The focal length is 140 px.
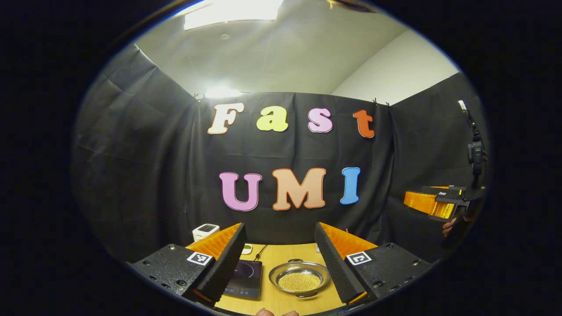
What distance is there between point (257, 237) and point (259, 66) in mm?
2519

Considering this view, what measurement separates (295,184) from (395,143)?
33.43 inches

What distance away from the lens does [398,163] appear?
745 mm

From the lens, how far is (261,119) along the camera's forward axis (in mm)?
958

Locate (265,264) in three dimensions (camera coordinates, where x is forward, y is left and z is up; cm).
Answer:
(56.8, 9.0, -64.4)

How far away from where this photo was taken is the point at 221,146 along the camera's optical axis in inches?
36.45

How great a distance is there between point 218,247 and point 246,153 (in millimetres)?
869

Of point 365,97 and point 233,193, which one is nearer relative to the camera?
point 233,193

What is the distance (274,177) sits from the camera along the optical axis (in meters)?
0.89

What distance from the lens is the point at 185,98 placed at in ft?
2.88

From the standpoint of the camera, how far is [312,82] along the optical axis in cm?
212.5

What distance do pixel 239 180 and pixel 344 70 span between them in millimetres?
2419

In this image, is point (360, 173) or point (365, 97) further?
point (365, 97)

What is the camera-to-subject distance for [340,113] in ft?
3.15

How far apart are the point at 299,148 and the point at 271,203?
45.4 centimetres

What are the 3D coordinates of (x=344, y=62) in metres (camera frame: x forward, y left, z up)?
(1.504, -0.979, 1.780)

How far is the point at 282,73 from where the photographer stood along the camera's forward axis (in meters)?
1.96

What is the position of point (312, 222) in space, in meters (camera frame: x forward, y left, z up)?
(0.860, -0.211, -0.469)

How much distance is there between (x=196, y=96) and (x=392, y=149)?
181.2cm

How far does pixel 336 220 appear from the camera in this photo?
86.9cm

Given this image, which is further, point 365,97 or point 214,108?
point 365,97
